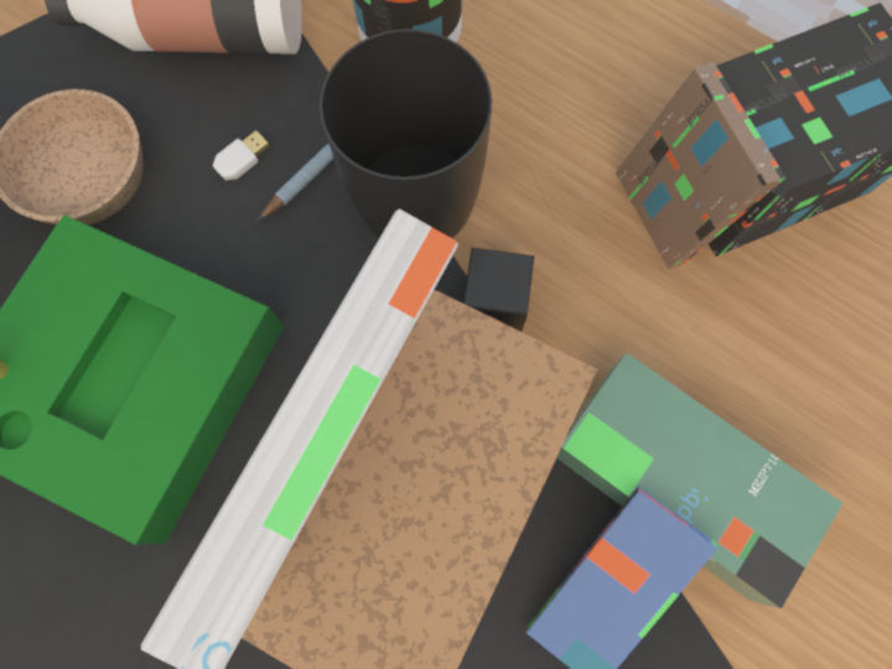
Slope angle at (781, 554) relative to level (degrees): 0 deg
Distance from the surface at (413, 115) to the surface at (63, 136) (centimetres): 23 centimetres
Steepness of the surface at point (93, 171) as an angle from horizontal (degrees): 0 deg
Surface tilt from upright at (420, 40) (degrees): 0 deg
